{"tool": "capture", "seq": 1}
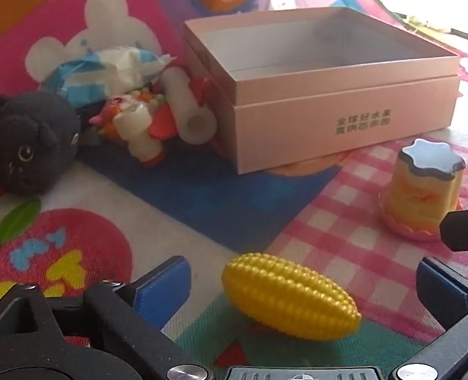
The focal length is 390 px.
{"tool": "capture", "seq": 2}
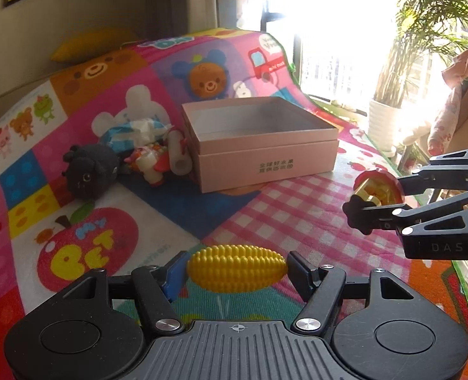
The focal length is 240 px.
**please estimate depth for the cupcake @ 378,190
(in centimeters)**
17.2 cm.

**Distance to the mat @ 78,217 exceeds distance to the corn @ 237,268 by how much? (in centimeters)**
13.0 cm.

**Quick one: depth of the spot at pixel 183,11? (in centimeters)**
59.9 cm.

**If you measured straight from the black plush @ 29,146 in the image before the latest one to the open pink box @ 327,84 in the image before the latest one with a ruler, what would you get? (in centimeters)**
20.3 cm.

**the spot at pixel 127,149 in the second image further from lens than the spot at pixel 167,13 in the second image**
Nope.

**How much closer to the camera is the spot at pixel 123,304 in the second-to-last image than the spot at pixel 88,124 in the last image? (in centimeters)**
28.5 cm.

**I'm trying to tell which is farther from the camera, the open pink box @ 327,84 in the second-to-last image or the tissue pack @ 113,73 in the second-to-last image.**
The tissue pack.

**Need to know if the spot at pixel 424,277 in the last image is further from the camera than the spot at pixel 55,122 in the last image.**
Nope.

